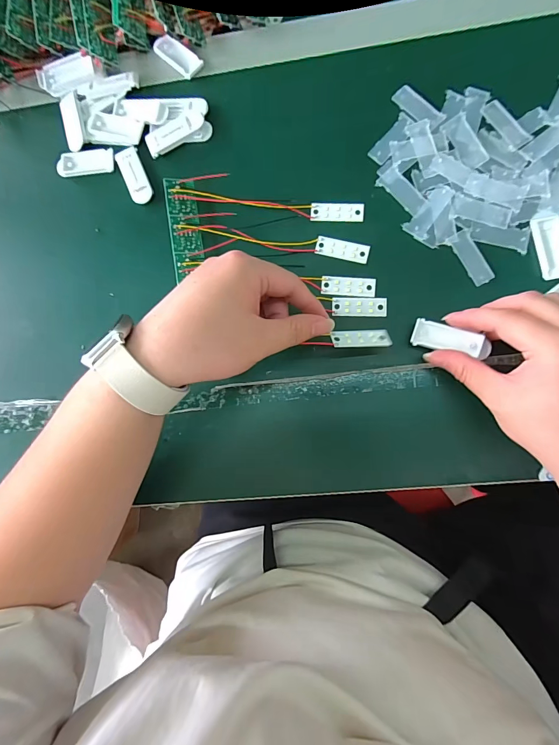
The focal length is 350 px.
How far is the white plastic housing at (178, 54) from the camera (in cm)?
33.8
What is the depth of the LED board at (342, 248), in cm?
31.0
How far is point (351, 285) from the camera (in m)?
0.304
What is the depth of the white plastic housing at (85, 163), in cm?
33.8
